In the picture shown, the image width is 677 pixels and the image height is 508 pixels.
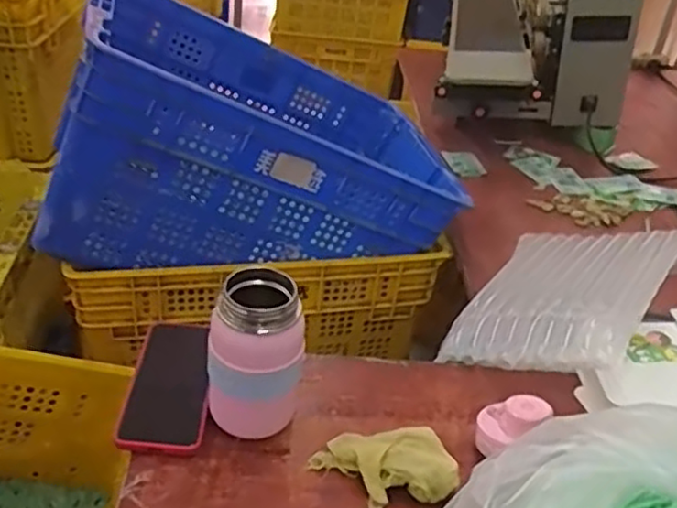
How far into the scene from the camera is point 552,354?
68.1 centimetres

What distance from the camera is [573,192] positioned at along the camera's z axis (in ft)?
4.128

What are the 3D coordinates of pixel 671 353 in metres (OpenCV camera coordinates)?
(0.359, 0.108, 0.737)

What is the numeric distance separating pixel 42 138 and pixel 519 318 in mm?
937

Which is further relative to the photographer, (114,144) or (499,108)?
(499,108)

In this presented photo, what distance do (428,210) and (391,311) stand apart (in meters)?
0.193

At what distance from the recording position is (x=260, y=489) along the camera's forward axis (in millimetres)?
581

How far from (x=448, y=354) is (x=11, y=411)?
54.1 centimetres

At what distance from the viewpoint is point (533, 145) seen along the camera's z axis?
4.622ft

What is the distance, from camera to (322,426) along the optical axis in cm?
64.6

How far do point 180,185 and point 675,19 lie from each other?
201.4cm

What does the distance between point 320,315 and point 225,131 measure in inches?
13.82

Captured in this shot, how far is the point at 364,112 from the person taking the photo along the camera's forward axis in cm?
134.3

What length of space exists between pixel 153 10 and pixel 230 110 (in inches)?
15.68

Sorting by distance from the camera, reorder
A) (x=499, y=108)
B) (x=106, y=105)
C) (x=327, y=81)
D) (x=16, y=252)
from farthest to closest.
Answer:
(x=499, y=108)
(x=327, y=81)
(x=16, y=252)
(x=106, y=105)

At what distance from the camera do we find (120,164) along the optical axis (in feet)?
2.889

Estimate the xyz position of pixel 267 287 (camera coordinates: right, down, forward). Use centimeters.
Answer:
(-6.2, 3.0, 58.5)

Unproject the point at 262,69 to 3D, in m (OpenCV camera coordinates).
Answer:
(-0.141, -0.341, 1.259)

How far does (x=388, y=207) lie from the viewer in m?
1.009

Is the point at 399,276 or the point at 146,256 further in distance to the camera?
the point at 399,276

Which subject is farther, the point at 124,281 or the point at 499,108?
the point at 499,108

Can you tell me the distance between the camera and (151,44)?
3.908 ft

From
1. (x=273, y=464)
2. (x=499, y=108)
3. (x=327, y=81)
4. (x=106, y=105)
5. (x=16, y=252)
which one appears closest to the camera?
(x=273, y=464)
